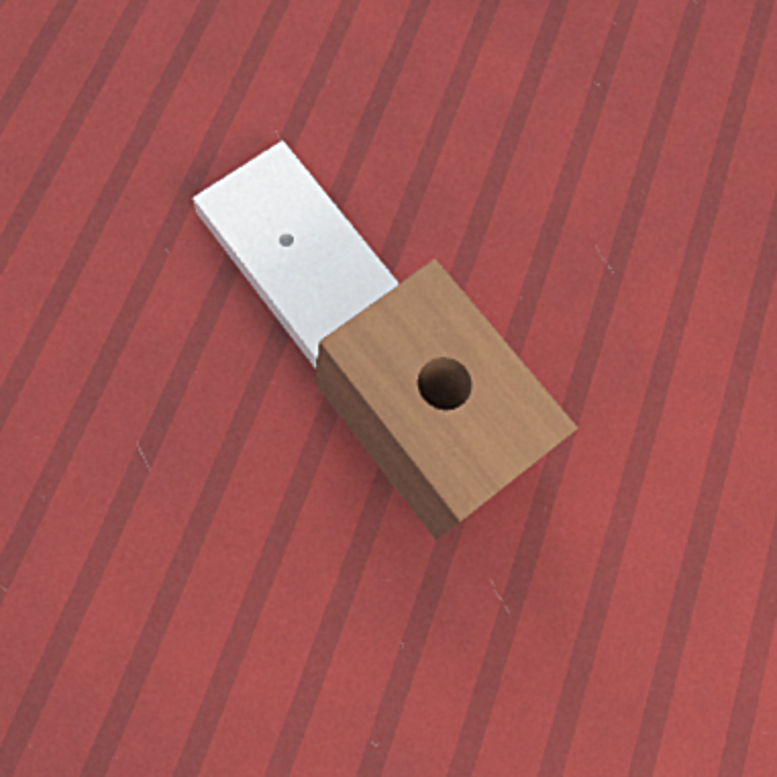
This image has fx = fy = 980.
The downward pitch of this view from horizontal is 74 degrees.
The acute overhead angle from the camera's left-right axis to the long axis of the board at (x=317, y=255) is 52 degrees.
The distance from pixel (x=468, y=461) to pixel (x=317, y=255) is 0.134 m.
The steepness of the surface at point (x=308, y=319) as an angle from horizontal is 0 degrees.
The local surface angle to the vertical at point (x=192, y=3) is 90 degrees.
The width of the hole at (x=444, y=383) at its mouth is 0.022 m.
